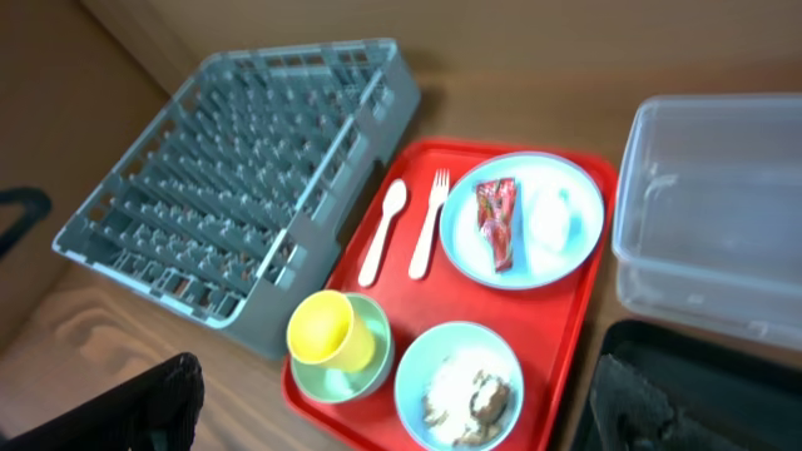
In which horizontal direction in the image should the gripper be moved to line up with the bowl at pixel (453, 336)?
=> Right
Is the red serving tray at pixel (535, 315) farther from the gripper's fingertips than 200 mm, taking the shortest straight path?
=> Yes
